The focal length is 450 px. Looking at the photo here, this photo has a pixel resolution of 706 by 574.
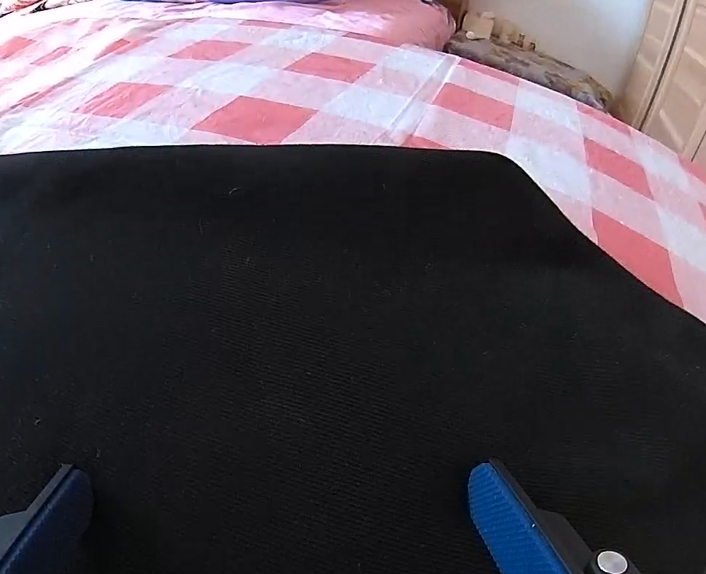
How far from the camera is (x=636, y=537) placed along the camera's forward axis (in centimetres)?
9.5

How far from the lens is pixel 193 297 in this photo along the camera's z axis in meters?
0.133

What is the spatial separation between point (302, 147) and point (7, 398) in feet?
0.459

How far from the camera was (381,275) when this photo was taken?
0.470 ft

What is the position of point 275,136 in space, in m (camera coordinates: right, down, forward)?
(-0.040, -0.083, 0.233)

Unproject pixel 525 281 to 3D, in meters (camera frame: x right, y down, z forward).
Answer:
(0.059, -0.003, 0.147)

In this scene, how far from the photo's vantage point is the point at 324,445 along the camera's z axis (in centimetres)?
10.9

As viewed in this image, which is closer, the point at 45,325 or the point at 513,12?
the point at 45,325

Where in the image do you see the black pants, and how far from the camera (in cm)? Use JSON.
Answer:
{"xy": [206, 370], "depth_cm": 11.9}

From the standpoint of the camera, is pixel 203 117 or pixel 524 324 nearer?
pixel 524 324

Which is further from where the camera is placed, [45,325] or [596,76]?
[596,76]

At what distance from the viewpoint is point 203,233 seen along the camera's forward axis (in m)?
0.148

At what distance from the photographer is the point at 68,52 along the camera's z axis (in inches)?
14.98

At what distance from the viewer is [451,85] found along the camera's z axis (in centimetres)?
31.9

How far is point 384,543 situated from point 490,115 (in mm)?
281

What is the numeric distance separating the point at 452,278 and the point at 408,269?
0.58 inches

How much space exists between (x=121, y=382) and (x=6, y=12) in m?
1.939

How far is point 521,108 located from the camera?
312mm

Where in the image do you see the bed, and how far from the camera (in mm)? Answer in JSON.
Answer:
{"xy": [279, 78], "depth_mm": 295}
